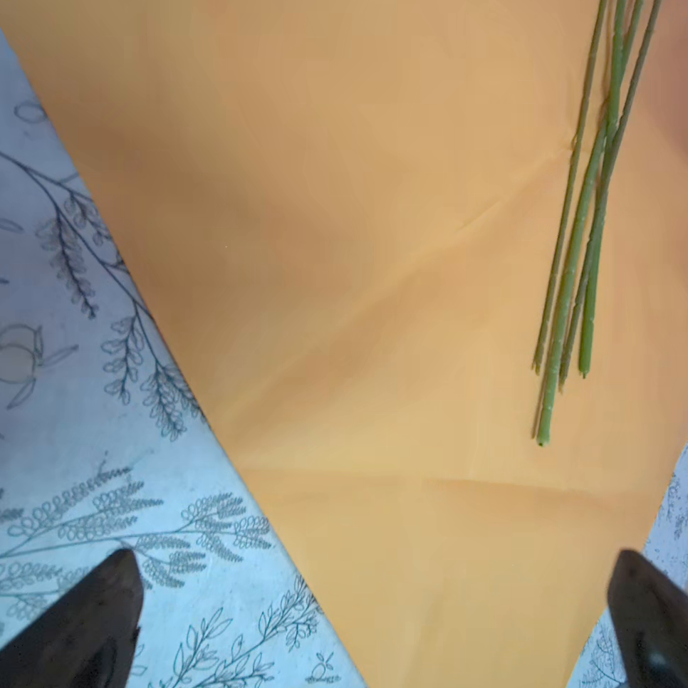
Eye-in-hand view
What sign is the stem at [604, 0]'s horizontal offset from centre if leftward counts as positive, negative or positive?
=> negative
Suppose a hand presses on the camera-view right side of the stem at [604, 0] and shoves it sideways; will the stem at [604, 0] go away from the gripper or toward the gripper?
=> toward the gripper
